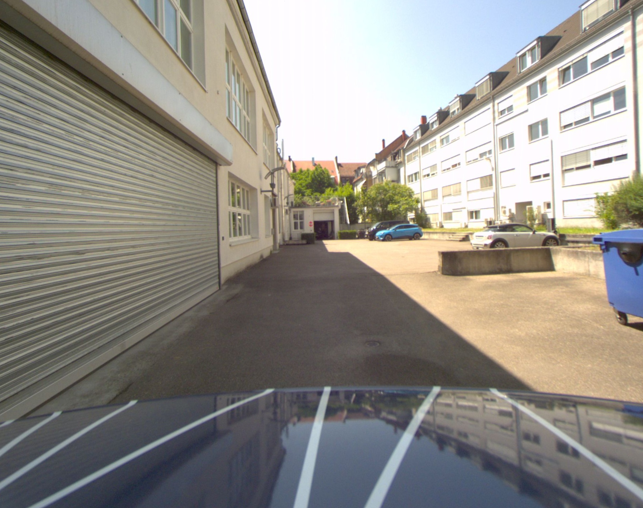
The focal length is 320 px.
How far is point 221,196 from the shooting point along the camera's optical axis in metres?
8.55

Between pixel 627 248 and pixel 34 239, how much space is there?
6.50 m

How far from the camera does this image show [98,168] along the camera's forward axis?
3.75 m

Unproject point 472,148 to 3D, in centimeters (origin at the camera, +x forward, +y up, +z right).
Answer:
(3155, 1061, 1530)

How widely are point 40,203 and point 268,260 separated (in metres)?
12.5

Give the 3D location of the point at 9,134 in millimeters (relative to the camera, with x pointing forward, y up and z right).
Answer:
(2646, 987, -2581)

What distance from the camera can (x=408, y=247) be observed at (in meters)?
22.6

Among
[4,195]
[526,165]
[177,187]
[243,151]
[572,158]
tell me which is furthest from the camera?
[526,165]

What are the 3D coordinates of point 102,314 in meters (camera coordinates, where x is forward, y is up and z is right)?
(3.86, -0.69, -2.52)

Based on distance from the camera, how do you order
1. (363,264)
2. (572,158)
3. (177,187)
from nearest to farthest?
(177,187) → (363,264) → (572,158)

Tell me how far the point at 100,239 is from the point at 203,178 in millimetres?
3898

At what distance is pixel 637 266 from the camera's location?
390cm

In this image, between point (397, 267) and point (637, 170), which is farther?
point (637, 170)

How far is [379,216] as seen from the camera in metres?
44.9

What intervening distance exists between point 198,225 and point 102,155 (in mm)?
3195

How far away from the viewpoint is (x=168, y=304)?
5533 mm

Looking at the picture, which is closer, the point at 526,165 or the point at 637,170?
the point at 637,170

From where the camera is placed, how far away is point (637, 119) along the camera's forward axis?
54.4 feet

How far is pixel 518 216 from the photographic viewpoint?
86.4 feet

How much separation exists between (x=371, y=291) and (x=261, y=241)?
26.0 feet

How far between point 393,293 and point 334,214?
102 feet

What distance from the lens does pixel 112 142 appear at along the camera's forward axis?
3923 mm
